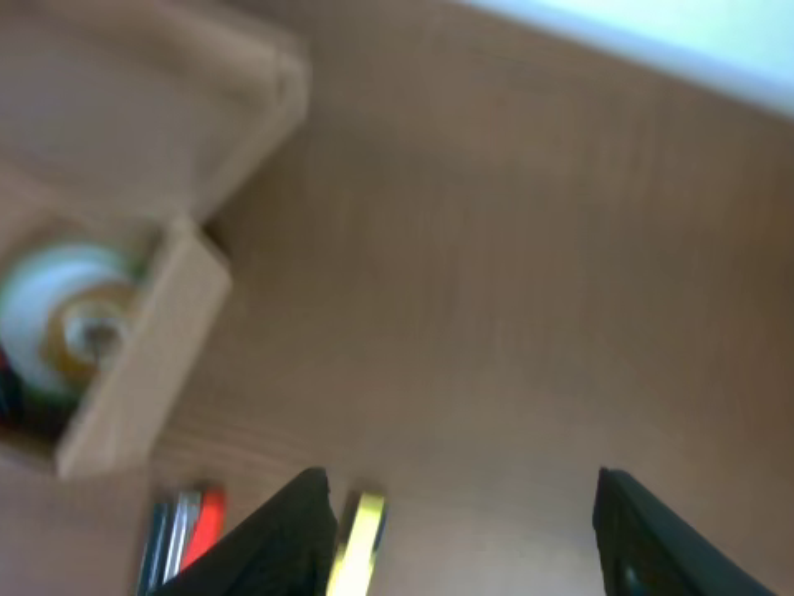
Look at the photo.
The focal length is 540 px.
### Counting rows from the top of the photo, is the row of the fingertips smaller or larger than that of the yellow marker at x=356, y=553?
The row number is smaller for the fingertips.

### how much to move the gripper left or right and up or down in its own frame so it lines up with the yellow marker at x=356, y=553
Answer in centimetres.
You'd move 7.2 centimetres left and 22.4 centimetres down.

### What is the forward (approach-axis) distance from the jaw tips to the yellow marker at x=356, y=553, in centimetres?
Something like 17.3 centimetres.

